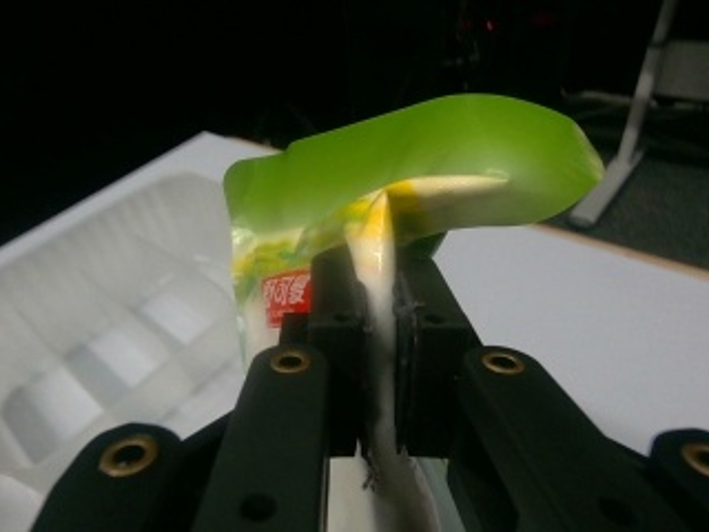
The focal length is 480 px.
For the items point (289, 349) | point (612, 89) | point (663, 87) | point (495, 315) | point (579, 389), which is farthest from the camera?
point (612, 89)

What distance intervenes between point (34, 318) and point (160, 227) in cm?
12.4

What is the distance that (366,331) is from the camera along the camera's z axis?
84mm

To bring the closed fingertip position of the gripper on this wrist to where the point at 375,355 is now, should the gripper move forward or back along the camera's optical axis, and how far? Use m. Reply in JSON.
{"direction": "back", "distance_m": 0.027}

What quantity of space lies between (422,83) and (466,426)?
1668mm

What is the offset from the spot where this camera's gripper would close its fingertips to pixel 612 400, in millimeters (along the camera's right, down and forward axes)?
(161, 78, 201)

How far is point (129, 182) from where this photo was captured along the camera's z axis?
58.5cm

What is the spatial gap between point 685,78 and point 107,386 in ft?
5.45

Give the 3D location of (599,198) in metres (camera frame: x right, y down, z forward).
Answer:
(0.718, -0.199, 1.470)

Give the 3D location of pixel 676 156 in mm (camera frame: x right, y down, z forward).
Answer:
(1046, -358, 1637)

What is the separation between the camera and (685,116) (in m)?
1.76

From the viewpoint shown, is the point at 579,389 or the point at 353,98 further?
the point at 353,98

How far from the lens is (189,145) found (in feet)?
2.16

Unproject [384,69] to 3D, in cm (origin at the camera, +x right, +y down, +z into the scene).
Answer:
(9.3, -63.0, 155.3)

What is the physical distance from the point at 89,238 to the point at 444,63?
5.077 feet

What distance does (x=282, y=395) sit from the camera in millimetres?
64

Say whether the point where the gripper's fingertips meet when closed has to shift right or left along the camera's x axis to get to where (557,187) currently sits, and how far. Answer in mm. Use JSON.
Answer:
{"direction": "right", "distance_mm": 40}

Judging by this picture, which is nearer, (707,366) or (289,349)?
(289,349)

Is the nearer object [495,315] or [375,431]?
[375,431]

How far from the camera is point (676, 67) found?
1.41 meters

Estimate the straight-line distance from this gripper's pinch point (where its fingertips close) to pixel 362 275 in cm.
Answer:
1.9

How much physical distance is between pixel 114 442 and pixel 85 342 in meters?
0.39

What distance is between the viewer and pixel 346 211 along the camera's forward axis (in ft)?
0.37

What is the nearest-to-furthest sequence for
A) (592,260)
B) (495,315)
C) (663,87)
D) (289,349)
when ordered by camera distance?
1. (289,349)
2. (495,315)
3. (592,260)
4. (663,87)

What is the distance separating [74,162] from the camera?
3.689 feet

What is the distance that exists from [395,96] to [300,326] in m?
1.65

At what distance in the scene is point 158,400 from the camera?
312 millimetres
